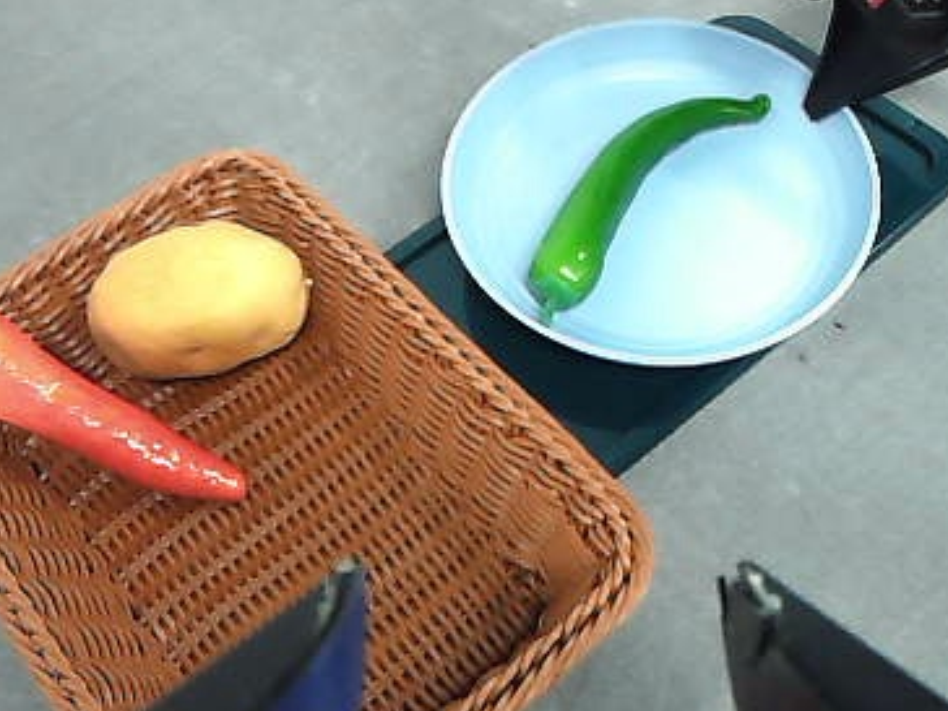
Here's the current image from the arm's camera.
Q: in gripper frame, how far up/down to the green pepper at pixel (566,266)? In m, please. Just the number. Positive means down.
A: 0.071
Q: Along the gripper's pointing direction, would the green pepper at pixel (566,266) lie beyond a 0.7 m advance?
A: No
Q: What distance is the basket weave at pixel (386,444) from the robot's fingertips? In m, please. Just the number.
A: 0.381
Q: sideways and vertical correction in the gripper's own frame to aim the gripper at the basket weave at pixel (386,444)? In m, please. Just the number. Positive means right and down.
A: -0.069, 0.137
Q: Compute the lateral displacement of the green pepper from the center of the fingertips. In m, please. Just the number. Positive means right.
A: 0.008
